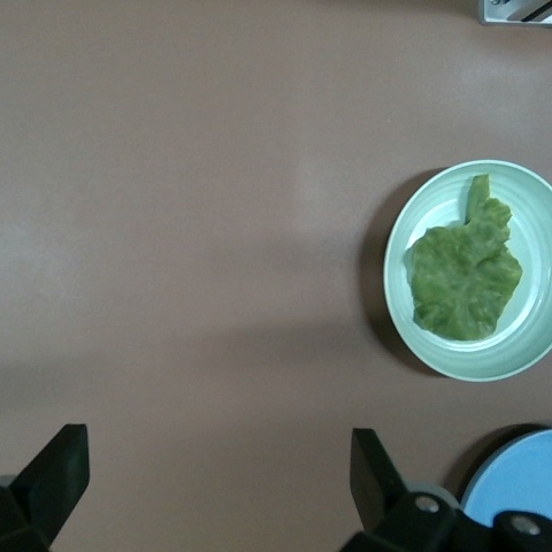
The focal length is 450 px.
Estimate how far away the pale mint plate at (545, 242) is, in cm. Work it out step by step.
Physical size ≈ 19.7 cm
Edge pixels: (483, 160), (483, 380)
Size in the image = 380 − 160 = 220 px
Distance from the camera = focal length × physical size / size in the image = 450 × 19.7 / 220 = 40.3 cm
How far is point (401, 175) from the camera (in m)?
0.404
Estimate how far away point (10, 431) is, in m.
0.361
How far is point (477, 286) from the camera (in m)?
0.412
